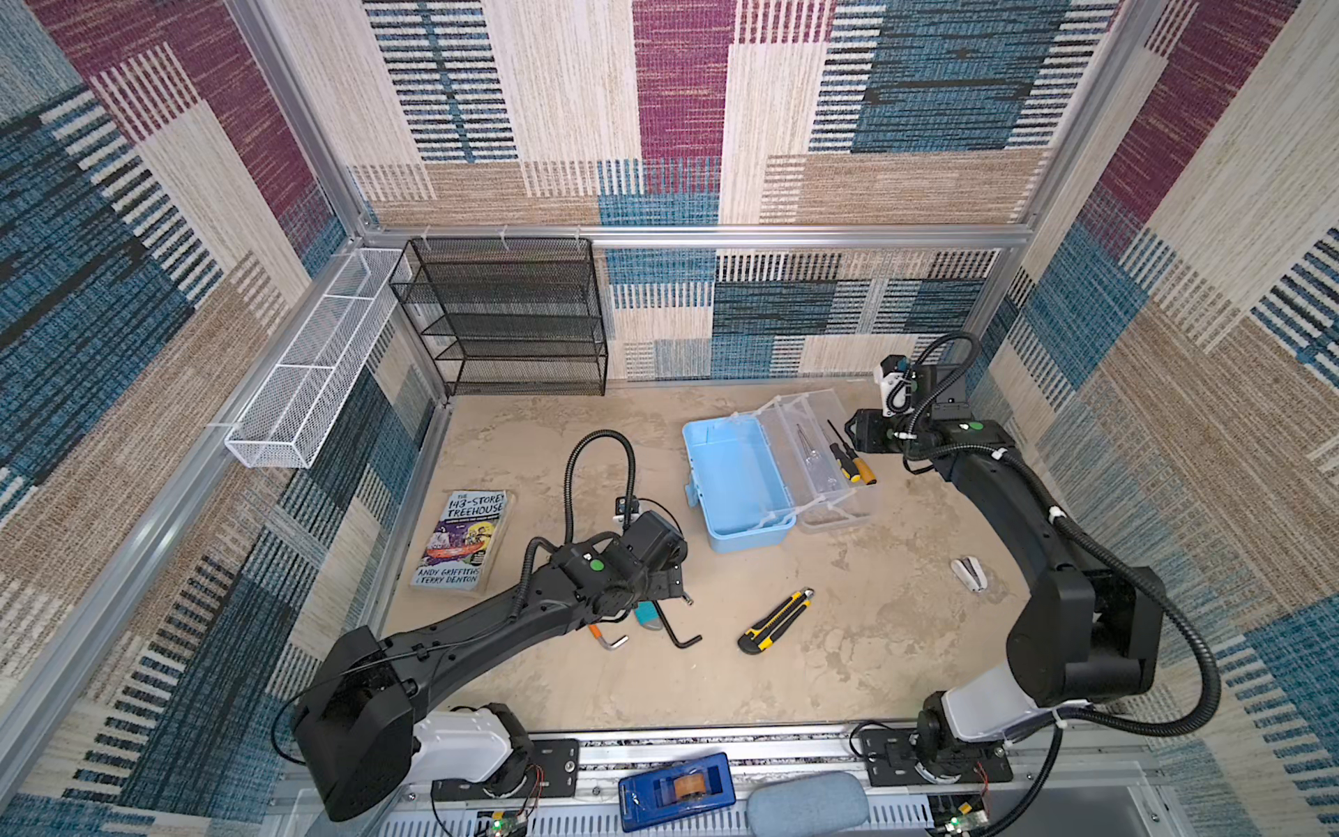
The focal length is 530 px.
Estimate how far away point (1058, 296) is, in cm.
91.0
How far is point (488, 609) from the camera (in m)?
0.499
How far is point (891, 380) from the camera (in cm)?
79.5
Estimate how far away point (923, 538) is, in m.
0.983
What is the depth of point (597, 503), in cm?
104.0
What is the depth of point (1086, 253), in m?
0.846
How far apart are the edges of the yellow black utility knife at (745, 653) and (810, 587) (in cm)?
16.2
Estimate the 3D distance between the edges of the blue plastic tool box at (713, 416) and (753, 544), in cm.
28.4
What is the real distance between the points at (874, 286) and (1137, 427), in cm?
51.3
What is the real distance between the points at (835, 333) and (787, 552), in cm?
51.9
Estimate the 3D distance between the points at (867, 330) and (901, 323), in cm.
7.2
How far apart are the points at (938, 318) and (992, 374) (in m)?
0.164
